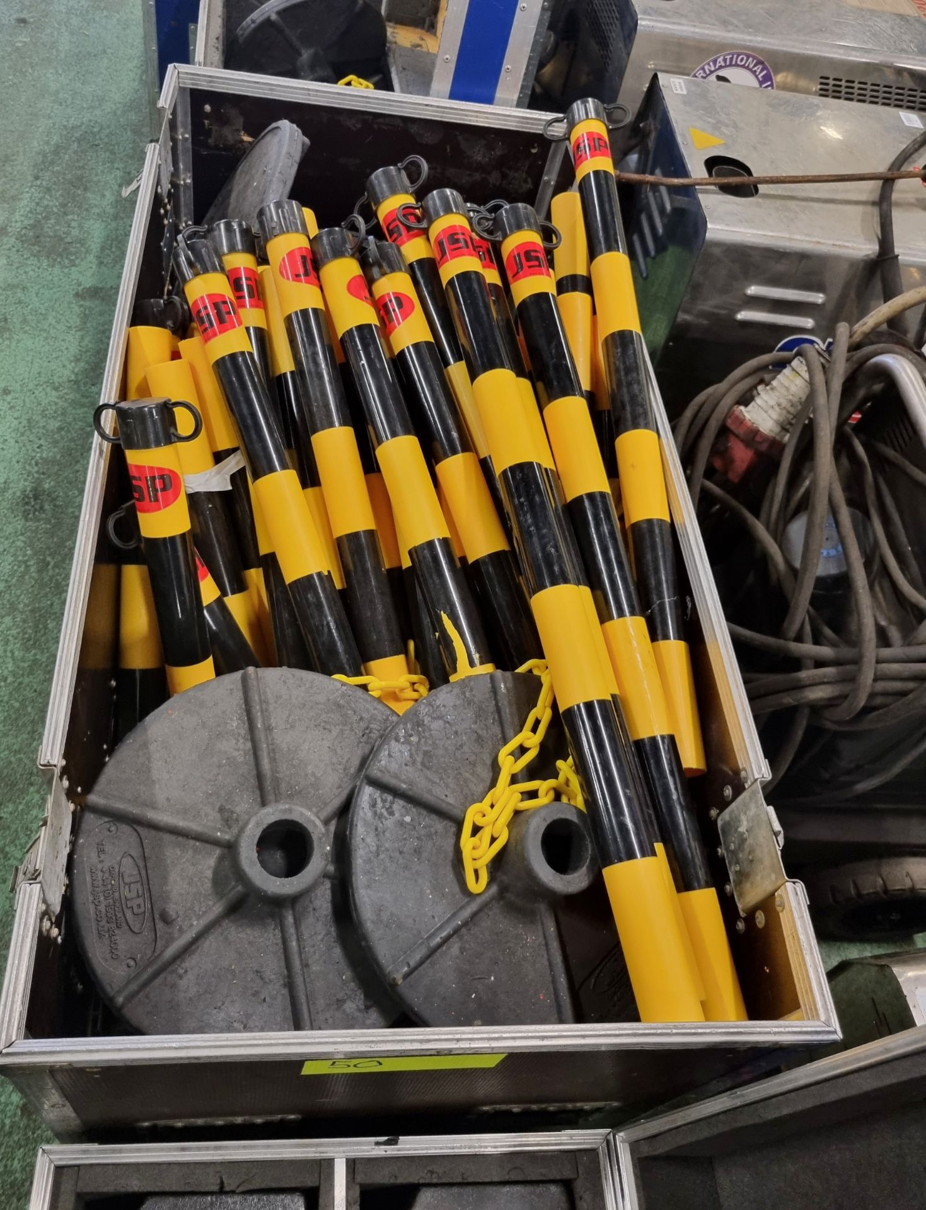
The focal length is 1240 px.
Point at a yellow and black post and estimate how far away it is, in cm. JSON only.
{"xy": [569, 643], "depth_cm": 126.0}
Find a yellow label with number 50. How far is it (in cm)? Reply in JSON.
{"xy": [399, 1065], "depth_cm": 102.9}
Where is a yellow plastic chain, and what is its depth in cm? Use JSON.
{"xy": [518, 793], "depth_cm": 121.9}
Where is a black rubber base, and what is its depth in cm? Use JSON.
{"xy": [230, 861], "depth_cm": 117.8}
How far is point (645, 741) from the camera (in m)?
1.296
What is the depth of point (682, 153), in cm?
166.9
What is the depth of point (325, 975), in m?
1.168
